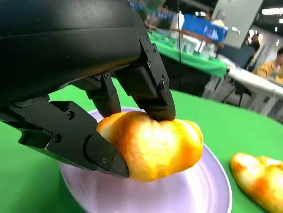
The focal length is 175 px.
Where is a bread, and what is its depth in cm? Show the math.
Location: (155, 143)
Opposite edges: (141, 181), (153, 119)
Size in the image = √((153 - 141)² + (181 - 119)²) = 63 px
Physical size ≈ 4.7 cm
Depth = focal length × physical size / size in the image = 175 × 4.7 / 63 = 13.1 cm
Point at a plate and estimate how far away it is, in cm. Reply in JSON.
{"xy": [208, 191], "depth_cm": 19.9}
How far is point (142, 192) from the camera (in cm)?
17.7
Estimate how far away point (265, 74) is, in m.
2.374
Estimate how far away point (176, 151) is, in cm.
13.6
